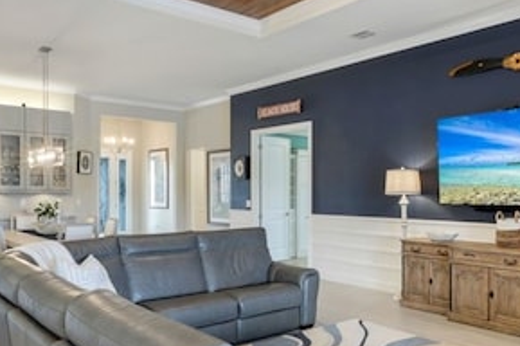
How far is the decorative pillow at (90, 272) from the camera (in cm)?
300.7
